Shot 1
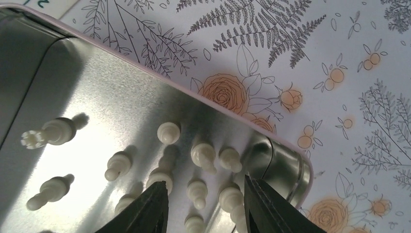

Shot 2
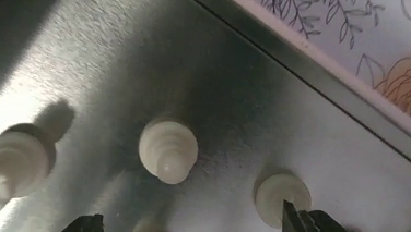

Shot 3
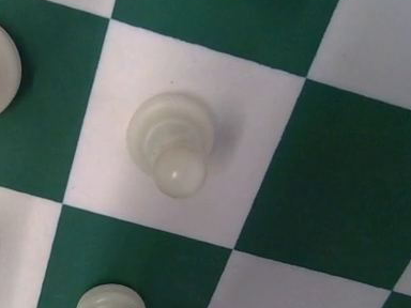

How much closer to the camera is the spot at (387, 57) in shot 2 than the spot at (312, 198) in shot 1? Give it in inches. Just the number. 1.6
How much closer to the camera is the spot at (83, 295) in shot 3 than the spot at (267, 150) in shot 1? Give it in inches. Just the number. 2.7
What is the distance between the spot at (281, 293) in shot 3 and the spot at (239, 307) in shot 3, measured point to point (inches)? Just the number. 0.4
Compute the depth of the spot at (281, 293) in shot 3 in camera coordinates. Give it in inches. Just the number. 4.1
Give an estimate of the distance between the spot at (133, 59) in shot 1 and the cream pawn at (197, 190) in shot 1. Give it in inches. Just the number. 4.2
